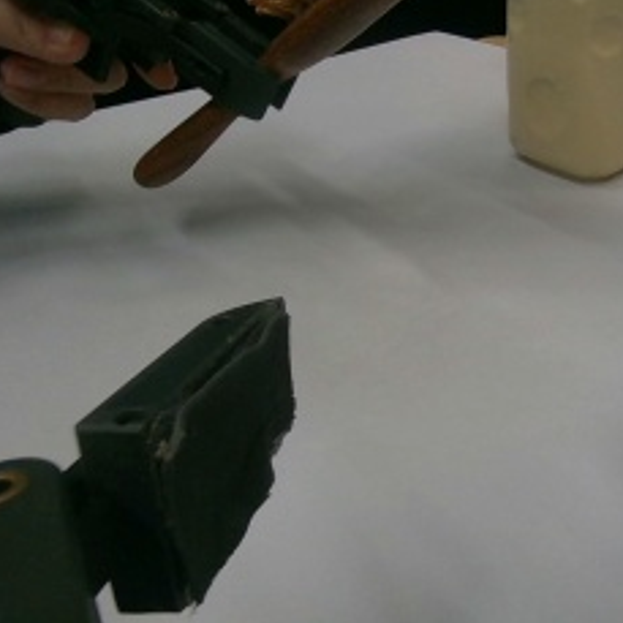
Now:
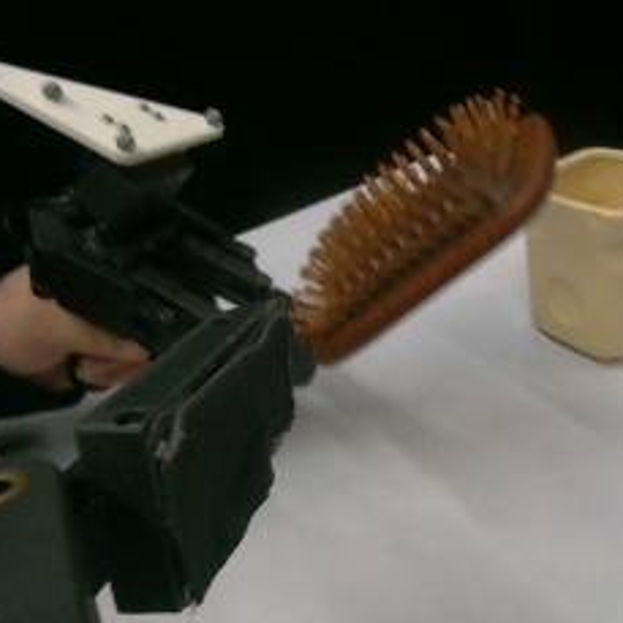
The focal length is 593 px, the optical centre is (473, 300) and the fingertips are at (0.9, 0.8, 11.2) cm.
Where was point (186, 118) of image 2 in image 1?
out of view
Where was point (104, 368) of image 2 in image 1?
[29, 81]
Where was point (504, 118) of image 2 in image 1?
out of view
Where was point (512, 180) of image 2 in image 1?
out of view
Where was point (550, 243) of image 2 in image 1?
[531, 34]
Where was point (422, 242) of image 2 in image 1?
out of view
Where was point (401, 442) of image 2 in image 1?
[357, 229]
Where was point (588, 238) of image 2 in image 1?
[573, 16]
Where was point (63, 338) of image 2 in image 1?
out of view
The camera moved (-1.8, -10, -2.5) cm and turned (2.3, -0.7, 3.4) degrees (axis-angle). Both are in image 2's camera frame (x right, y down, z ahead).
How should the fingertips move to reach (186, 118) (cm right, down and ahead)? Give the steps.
Same point in image 1: out of view, so can't triangulate
Depth ≈ 25.4 cm
Right of the camera = (x − centre x) × depth ÷ focal length = (186 − 473) × 25.4 ÷ 593 = -12.3 cm
Down from the camera = (y − centre y) × depth ÷ focal length = (118 − 300) × 25.4 ÷ 593 = -7.8 cm
From the fingertips = (right, down, depth) − fingertips = (-12.3, -7.8, 25.4) − (0.9, 0.8, 11.2) = (-13.2, -8.6, 14.2) cm
If I closed now, would that point be between the fingertips? no
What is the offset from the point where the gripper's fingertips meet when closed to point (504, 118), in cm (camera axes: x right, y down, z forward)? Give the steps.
Same point in image 1: out of view, so can't triangulate
Depth ≈ 20.5 cm
Right of the camera = (x − centre x) × depth ÷ focal length = (504 − 473) × 20.5 ÷ 593 = 1.1 cm
Down from the camera = (y − centre y) × depth ÷ focal length = (118 − 300) × 20.5 ÷ 593 = -6.3 cm
From the fingertips = (right, down, depth) − fingertips = (1.1, -6.3, 20.5) − (0.9, 0.8, 11.2) = (0.2, -7.1, 9.3) cm
If I closed now, would that point be between the fingertips? no
